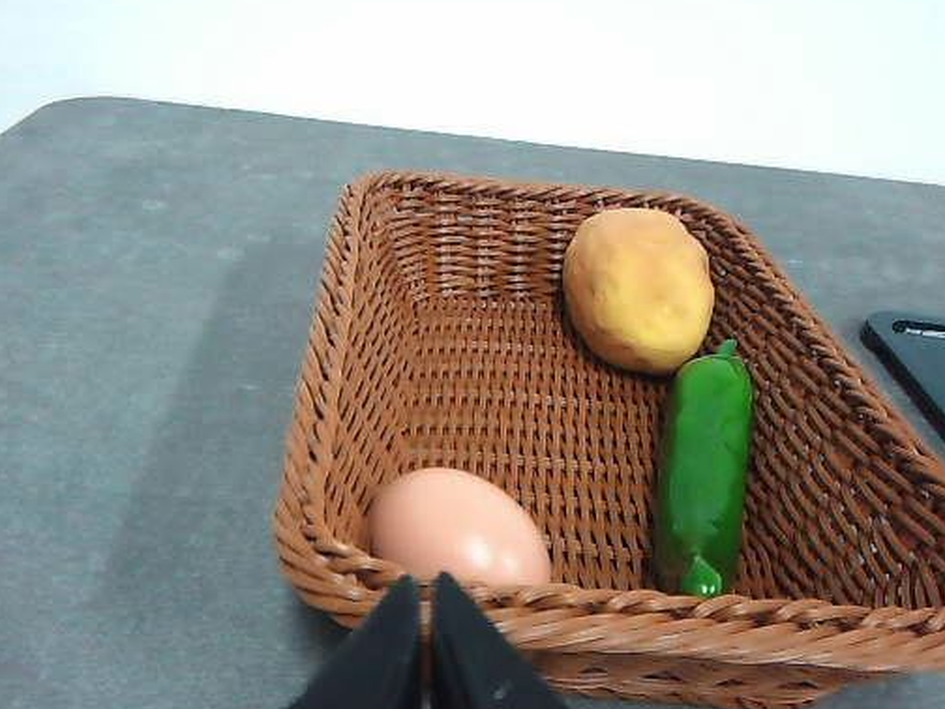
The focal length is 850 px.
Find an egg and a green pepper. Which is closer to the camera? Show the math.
Egg: at (439, 520), depth ≈ 23.8 cm
Green pepper: at (709, 411), depth ≈ 31.4 cm
Depths: 23.8 < 31.4
Answer: egg
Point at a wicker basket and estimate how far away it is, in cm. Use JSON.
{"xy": [447, 361], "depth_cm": 38.6}
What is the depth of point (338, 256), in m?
0.34
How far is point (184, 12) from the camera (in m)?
0.65
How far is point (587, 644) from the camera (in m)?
0.20
